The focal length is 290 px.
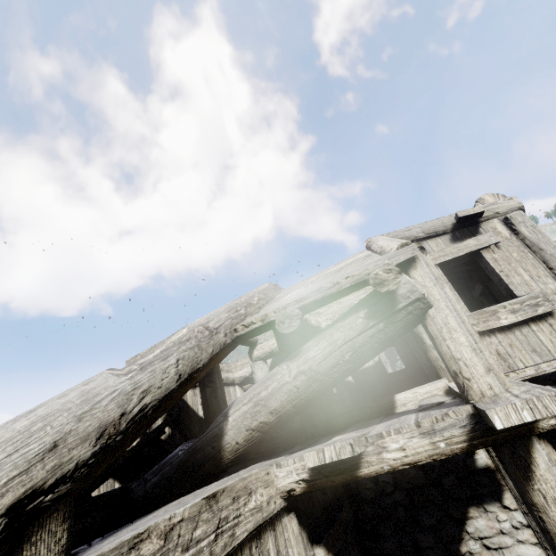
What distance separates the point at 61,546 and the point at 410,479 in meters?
4.62

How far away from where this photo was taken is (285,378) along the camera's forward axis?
10.7 ft

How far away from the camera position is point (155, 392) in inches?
82.4

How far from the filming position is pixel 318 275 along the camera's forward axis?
5327mm

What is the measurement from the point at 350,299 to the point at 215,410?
177 inches

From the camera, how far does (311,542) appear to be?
10.6 ft

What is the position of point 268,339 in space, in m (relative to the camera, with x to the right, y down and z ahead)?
(-0.29, 1.90, 8.79)

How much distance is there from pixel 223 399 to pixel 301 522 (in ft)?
10.9

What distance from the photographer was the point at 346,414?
195 inches

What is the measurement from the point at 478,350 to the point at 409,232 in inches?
131

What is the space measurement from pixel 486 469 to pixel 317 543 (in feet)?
8.66

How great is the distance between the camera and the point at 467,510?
13.1ft

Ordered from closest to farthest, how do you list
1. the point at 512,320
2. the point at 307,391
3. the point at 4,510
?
the point at 4,510, the point at 307,391, the point at 512,320

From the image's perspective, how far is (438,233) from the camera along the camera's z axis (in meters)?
5.39

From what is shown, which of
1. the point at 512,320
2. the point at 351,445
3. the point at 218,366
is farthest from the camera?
the point at 218,366

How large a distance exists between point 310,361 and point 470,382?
59.7 inches

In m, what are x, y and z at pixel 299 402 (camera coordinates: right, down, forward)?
(0.24, 1.40, 3.20)

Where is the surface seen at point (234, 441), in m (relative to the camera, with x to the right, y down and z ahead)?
(-0.50, 1.90, 3.30)

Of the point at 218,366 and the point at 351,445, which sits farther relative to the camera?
the point at 218,366

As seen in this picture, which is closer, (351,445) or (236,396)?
(351,445)

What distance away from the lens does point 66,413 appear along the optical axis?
5.21ft

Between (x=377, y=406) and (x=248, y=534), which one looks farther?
(x=377, y=406)

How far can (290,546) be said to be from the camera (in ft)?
9.26
